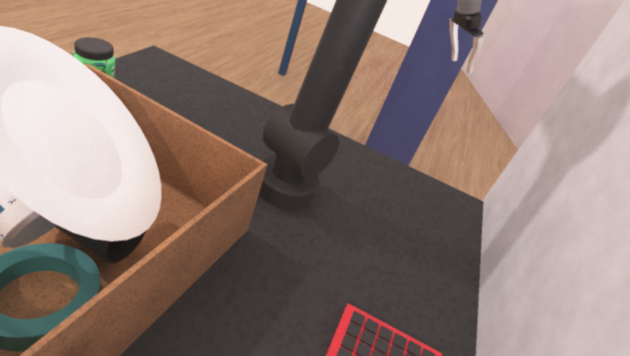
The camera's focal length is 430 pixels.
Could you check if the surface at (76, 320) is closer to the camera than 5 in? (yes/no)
no
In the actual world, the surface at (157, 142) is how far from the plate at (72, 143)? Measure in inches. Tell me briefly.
Best guess: 7.1 in.
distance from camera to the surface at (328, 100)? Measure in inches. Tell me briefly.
The depth is 23.2 in.
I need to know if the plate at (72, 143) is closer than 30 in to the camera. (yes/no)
yes
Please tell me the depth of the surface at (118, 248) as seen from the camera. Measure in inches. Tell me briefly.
I'd estimate 20.2 in.
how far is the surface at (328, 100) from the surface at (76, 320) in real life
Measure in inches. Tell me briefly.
roughly 15.6 in
